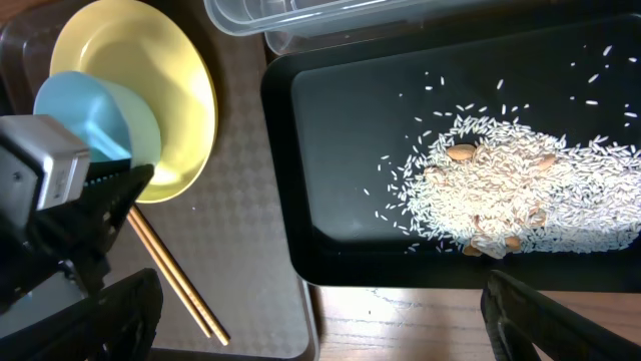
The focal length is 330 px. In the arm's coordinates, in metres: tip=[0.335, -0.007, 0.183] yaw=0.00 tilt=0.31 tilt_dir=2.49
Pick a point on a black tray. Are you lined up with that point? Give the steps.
Black tray: pixel (339, 114)
Spot straight below the gripper: (374, 167)
Error right in the picture ≈ -0.031 m
Error up in the picture ≈ 0.043 m
Picture right, in the arm's axes = (cos(yaw), sin(yaw)) = (cos(0.00), sin(0.00)) = (1.000, 0.000)
Picture up, in the arm's axes = (-sin(yaw), cos(yaw)) = (0.000, 1.000)
Move = error right × picture right + error up × picture up = -0.031 × (1.000, 0.000) + 0.043 × (0.000, 1.000) = (-0.031, 0.043) m
New position = tip + move = (0.335, -0.007) + (-0.031, 0.043) = (0.304, 0.036) m
Length of the move = √((-0.031)² + 0.043²) = 0.053 m
Lined up (within 0.02 m)? 0.053 ≥ 0.02, so no
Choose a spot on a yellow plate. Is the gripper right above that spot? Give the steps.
Yellow plate: pixel (121, 43)
Spot straight below the gripper: (374, 167)
Error right in the picture ≈ -0.239 m
Error up in the picture ≈ 0.108 m
Picture right, in the arm's axes = (cos(yaw), sin(yaw)) = (cos(0.00), sin(0.00)) = (1.000, 0.000)
Picture up, in the arm's axes = (-sin(yaw), cos(yaw)) = (0.000, 1.000)
Move = error right × picture right + error up × picture up = -0.239 × (1.000, 0.000) + 0.108 × (0.000, 1.000) = (-0.239, 0.108) m
New position = tip + move = (0.335, -0.007) + (-0.239, 0.108) = (0.096, 0.101) m
Length of the move = √((-0.239)² + 0.108²) = 0.262 m
Lined up (within 0.02 m)? 0.262 ≥ 0.02, so no
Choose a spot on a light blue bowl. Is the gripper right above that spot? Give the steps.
Light blue bowl: pixel (98, 109)
Spot straight below the gripper: (374, 167)
Error right in the picture ≈ -0.268 m
Error up in the picture ≈ 0.047 m
Picture right, in the arm's axes = (cos(yaw), sin(yaw)) = (cos(0.00), sin(0.00)) = (1.000, 0.000)
Picture up, in the arm's axes = (-sin(yaw), cos(yaw)) = (0.000, 1.000)
Move = error right × picture right + error up × picture up = -0.268 × (1.000, 0.000) + 0.047 × (0.000, 1.000) = (-0.268, 0.047) m
New position = tip + move = (0.335, -0.007) + (-0.268, 0.047) = (0.067, 0.040) m
Length of the move = √((-0.268)² + 0.047²) = 0.272 m
Lined up (within 0.02 m)? 0.272 ≥ 0.02, so no
